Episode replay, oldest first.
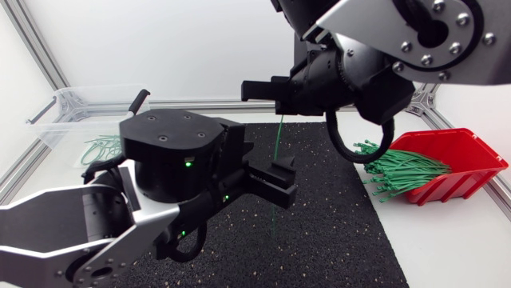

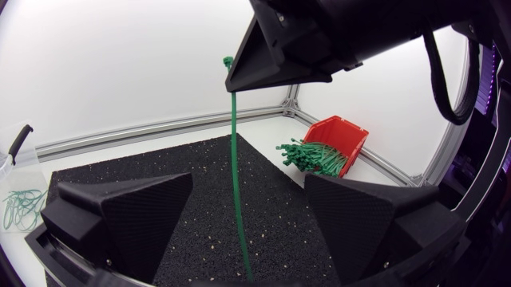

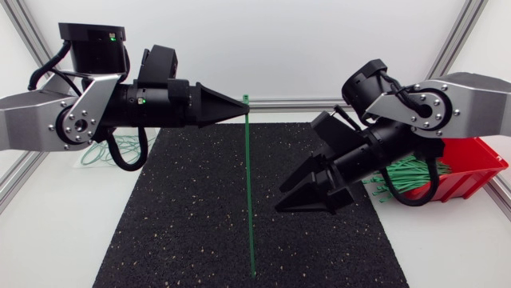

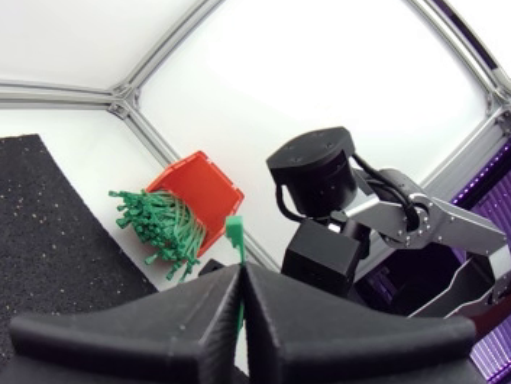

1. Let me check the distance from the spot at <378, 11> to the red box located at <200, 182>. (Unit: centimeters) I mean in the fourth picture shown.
about 60.5 centimetres
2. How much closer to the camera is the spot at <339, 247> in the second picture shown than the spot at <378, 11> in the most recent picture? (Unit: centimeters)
62.3 centimetres
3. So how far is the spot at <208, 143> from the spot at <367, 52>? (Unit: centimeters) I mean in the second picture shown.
about 49.0 centimetres
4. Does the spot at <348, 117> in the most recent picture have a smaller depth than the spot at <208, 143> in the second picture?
nope
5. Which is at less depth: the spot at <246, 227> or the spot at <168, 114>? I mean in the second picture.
the spot at <246, 227>
